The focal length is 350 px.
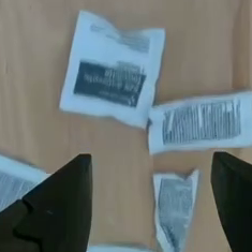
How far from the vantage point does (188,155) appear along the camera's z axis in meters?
0.20

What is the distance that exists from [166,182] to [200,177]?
2.0 cm

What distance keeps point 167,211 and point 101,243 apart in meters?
0.04

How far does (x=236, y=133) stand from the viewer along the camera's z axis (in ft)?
0.67

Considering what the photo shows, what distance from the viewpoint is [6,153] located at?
0.631ft

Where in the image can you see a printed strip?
(202, 122)

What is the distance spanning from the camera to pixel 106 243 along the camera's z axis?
0.21m

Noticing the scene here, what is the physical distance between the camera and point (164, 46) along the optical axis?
190 mm

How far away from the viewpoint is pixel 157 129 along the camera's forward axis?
0.652 ft

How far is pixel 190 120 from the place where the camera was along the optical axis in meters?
0.20

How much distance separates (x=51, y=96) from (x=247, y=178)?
5.07 inches

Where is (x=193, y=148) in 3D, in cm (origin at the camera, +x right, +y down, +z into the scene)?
(3.9, 1.3, 20.4)

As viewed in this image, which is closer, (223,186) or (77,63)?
(223,186)

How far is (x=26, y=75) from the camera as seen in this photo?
18.6 centimetres

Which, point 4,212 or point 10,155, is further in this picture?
point 10,155

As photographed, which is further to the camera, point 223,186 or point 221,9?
point 221,9

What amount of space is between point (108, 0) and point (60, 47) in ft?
0.12

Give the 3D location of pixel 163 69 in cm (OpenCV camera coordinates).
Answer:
(2.1, -3.2, 19.3)
